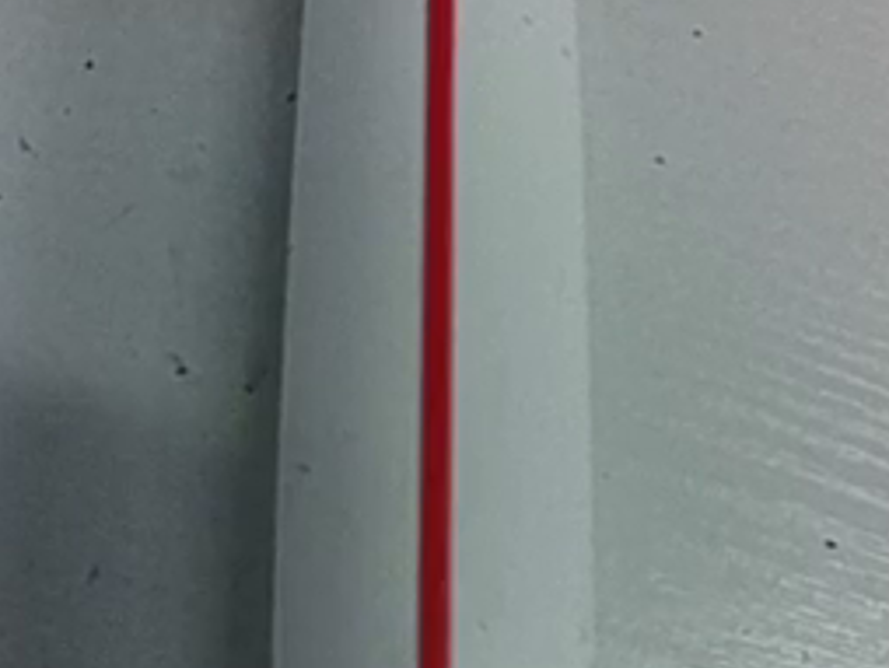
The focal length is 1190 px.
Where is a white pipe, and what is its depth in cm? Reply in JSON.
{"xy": [358, 379], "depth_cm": 10.2}
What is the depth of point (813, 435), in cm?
11.2
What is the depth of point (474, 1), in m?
0.114
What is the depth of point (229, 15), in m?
0.123
